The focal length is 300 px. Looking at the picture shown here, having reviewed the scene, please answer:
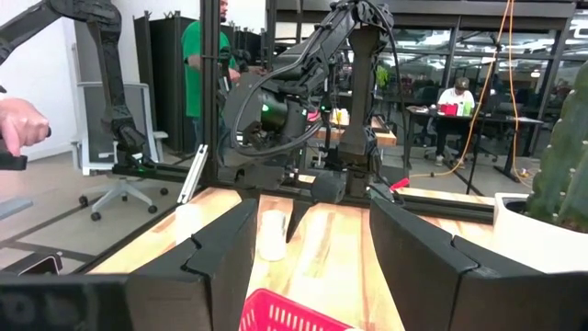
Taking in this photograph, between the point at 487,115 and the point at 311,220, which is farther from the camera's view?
the point at 487,115

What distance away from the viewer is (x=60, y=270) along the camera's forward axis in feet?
1.219

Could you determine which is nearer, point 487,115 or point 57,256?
point 57,256

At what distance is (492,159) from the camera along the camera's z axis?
387.3 centimetres

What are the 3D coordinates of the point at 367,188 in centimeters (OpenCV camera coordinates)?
(16.9, 5.3, 67.0)

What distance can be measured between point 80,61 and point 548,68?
5342mm

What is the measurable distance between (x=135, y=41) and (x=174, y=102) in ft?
3.593

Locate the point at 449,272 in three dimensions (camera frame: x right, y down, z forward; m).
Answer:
(0.034, 0.023, 0.064)

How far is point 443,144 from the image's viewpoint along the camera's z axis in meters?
3.741

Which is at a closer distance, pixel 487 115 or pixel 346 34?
pixel 346 34

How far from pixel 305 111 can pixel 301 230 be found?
0.851 feet

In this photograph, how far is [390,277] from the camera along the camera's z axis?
9.1cm

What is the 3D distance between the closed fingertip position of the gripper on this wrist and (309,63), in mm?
317

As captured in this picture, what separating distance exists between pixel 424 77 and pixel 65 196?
445.0 cm

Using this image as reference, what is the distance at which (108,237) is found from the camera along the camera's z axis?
2.160 m

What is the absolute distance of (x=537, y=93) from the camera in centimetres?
364.3

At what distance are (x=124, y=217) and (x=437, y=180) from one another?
315.5cm

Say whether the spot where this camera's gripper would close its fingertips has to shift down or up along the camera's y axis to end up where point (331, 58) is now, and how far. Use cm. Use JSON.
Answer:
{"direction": "up", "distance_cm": 16.7}

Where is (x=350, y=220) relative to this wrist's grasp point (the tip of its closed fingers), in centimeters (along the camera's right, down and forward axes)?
(11.0, 9.7, 50.9)

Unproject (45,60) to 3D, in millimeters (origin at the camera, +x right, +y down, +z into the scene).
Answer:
(-2996, -1260, 3606)

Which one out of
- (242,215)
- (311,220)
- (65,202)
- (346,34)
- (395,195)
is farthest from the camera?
(65,202)

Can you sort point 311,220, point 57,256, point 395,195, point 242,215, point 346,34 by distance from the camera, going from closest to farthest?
point 242,215
point 57,256
point 346,34
point 311,220
point 395,195

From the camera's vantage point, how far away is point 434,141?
152.22 inches

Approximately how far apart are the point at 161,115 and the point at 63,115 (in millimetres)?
1331

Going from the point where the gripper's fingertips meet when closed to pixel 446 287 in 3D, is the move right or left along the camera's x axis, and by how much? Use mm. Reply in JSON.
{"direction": "right", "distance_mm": 23}

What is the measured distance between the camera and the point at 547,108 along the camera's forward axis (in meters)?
3.590

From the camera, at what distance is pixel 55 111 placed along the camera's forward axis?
379.7 centimetres
